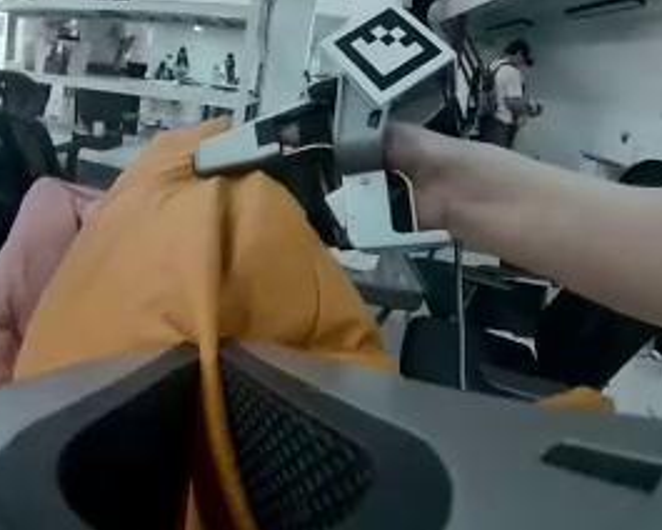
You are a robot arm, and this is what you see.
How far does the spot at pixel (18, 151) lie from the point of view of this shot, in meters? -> Roughly 0.850 m from the viewpoint.
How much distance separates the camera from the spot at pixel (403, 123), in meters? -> The camera is 0.236 m from the spot at pixel (403, 123).
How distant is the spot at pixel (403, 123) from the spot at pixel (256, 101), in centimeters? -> About 203.6 cm.
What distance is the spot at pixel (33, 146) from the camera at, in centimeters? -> 84.3 cm, roughly.
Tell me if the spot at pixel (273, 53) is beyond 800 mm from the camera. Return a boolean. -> true
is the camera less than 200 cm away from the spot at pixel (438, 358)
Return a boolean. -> true
